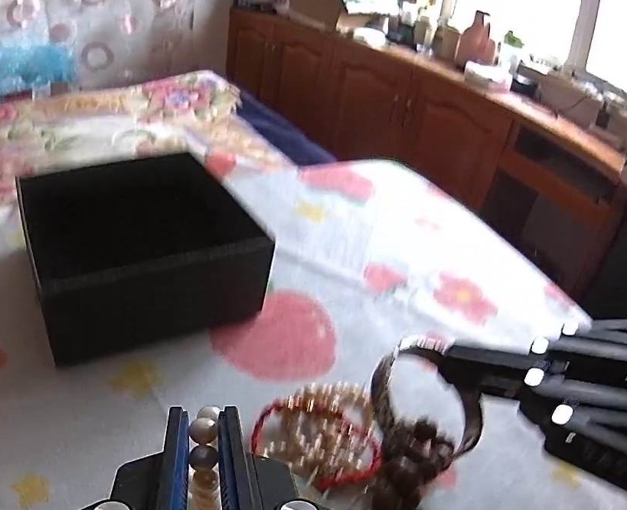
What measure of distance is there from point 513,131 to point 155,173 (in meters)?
1.22

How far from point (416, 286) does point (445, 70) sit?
1362 mm

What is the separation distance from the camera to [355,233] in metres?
0.39

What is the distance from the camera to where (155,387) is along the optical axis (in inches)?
8.93

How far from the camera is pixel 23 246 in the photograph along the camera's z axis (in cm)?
29.2

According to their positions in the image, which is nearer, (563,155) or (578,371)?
(578,371)

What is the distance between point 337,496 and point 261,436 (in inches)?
1.92

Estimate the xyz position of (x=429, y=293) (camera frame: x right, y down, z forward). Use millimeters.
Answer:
(88, 27, 349)

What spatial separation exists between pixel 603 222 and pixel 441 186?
0.56 metres

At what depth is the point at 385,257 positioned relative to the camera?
1.229 ft

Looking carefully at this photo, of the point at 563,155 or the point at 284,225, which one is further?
the point at 563,155

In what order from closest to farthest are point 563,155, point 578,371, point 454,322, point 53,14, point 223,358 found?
point 578,371, point 223,358, point 454,322, point 563,155, point 53,14

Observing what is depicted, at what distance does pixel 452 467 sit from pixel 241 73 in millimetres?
2259

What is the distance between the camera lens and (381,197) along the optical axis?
18.19 inches

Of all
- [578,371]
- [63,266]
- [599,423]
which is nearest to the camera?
[599,423]

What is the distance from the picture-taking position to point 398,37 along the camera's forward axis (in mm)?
1762

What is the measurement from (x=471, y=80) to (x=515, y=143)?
0.26 m

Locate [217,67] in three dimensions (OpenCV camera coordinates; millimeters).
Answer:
(-449, -965, 2245)

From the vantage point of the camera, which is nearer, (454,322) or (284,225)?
(454,322)

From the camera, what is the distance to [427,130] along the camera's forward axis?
4.931ft

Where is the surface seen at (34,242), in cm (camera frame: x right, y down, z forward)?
(-18.3, -1.2, 27.4)

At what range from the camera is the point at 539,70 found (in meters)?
1.47

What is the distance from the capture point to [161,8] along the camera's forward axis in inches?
73.58
